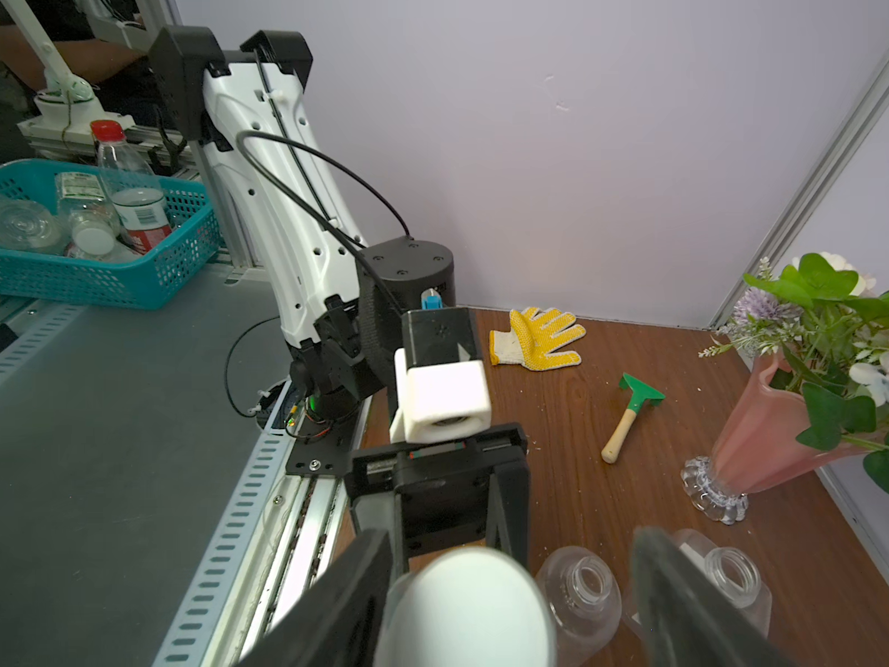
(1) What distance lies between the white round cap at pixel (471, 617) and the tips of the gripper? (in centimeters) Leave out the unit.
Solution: 1.5
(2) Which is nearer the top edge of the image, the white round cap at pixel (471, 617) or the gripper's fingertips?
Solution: the gripper's fingertips
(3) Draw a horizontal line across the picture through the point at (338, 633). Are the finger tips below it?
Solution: no
